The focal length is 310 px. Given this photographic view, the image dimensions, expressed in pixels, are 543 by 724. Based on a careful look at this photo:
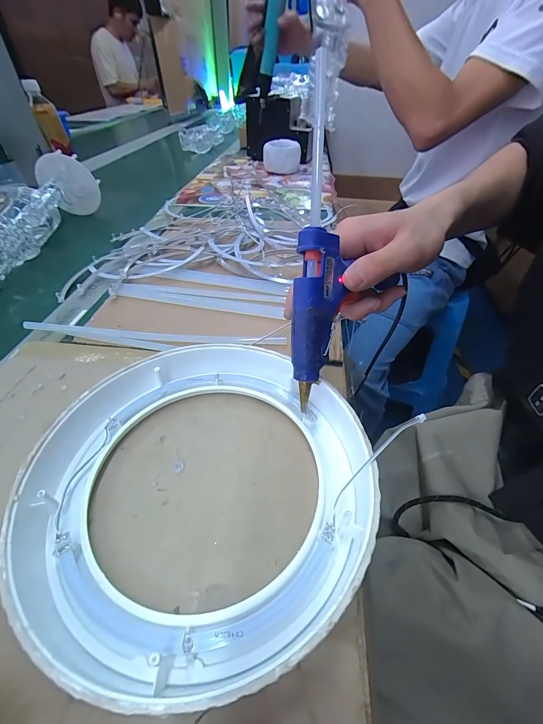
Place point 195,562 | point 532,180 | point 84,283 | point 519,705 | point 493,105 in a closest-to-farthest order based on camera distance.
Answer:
point 195,562
point 519,705
point 532,180
point 84,283
point 493,105

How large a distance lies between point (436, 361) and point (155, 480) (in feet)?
3.302

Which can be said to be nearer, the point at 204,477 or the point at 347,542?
the point at 347,542

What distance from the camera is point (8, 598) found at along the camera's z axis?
145 mm

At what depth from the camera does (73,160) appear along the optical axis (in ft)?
1.791

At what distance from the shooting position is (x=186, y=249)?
0.447 meters

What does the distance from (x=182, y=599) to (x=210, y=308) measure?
10.95 inches

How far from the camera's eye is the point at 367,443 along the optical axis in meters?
0.206

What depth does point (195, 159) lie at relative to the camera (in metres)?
1.075

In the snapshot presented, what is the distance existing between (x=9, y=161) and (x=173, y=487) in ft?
2.701

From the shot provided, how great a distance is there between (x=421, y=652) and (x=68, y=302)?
0.484 meters

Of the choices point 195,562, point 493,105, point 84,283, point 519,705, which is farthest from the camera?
point 493,105

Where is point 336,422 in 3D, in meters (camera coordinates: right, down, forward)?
(0.051, 0.047, 0.241)

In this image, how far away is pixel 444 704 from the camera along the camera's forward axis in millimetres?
221

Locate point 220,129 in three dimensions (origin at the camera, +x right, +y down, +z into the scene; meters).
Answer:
(-0.214, -0.979, 1.313)

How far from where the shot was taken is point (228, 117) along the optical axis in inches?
55.17

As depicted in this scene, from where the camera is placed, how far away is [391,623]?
0.747ft

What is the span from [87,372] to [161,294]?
134mm

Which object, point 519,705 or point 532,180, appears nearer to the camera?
point 519,705

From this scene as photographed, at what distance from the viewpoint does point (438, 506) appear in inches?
11.49

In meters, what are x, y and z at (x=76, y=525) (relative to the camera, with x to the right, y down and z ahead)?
(-0.122, 0.102, 0.195)

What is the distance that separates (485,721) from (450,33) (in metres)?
1.119

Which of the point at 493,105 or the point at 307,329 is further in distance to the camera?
the point at 493,105
